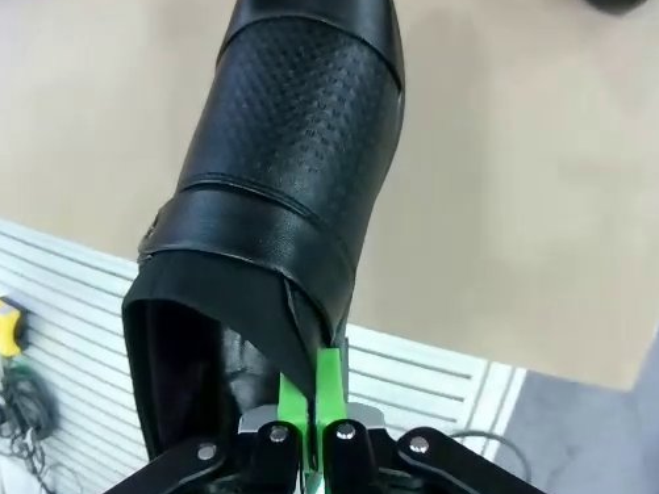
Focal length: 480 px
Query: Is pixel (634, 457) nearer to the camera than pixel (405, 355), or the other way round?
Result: Pixel (405, 355)
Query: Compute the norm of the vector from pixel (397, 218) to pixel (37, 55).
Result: 45.0 cm
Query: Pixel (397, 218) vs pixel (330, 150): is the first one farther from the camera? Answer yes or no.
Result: Yes
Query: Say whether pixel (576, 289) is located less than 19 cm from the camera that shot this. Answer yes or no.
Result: No
